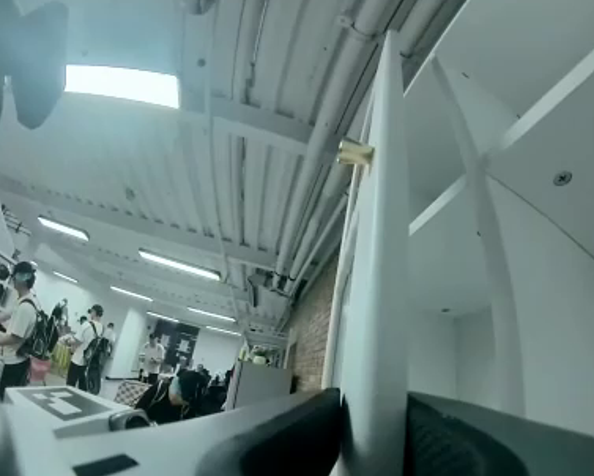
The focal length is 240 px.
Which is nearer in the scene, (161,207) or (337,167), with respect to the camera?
(337,167)

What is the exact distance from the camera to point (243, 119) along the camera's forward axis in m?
1.465

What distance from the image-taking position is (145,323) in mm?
4471

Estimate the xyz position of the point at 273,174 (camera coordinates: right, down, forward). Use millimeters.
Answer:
(-202, -524, 2022)

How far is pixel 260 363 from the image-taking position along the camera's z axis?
2.070 meters

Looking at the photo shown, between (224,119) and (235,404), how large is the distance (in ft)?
7.018

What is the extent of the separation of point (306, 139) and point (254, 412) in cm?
154.2

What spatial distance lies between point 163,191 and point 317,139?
2.025 meters

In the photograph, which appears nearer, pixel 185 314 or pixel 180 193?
pixel 180 193

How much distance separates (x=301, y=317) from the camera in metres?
2.756

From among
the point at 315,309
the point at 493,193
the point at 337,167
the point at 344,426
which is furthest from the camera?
the point at 315,309

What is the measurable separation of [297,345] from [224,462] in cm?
276.7

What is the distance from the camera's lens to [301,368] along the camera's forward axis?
200.8 cm

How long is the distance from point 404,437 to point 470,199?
170 millimetres

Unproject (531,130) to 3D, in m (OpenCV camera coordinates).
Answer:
(0.132, -0.073, 0.095)

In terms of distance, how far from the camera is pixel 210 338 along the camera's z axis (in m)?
4.548

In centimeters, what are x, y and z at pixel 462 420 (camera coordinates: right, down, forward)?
(5.0, 5.8, 4.9)

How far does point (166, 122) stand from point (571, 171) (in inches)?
87.74

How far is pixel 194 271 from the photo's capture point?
3254 mm

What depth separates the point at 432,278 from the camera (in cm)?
26.5

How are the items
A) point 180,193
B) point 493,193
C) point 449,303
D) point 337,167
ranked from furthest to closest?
point 180,193
point 337,167
point 449,303
point 493,193

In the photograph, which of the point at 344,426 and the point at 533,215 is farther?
the point at 533,215

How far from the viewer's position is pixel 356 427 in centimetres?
7.3
